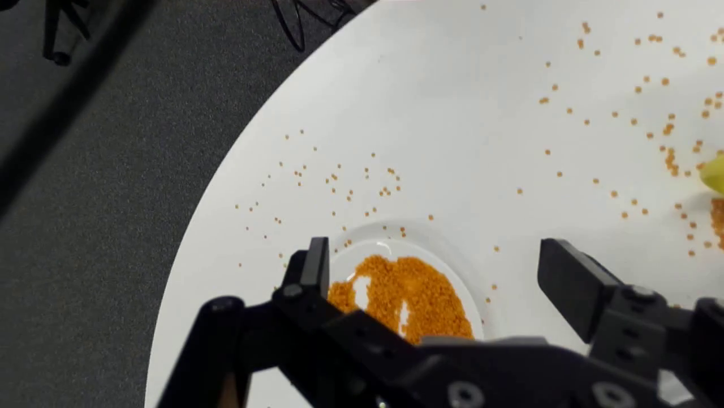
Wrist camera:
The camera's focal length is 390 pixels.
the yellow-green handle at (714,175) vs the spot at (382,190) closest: The yellow-green handle at (714,175)
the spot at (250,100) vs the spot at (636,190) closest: The spot at (636,190)
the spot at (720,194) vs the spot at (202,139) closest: The spot at (720,194)
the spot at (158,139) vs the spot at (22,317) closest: The spot at (158,139)
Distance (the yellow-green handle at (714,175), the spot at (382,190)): 26.3 centimetres
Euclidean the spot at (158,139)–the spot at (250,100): 52.2 centimetres
